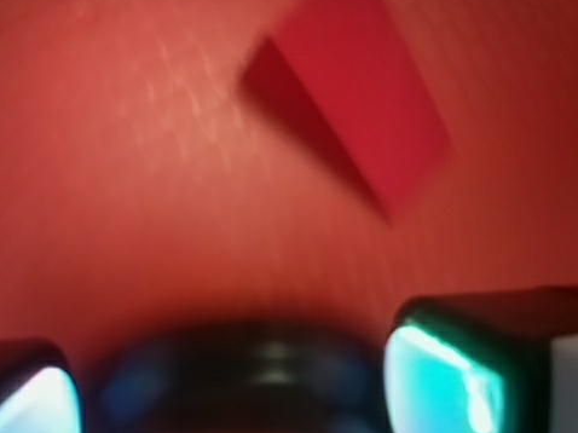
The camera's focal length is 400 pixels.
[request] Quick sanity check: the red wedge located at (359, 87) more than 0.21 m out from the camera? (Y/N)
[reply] N
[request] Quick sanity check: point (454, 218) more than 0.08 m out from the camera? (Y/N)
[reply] Y
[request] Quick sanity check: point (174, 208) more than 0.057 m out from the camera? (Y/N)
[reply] Y
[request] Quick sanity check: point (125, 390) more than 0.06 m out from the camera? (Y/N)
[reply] Y
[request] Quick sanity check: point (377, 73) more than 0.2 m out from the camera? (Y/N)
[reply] N
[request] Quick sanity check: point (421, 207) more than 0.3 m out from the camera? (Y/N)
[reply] N
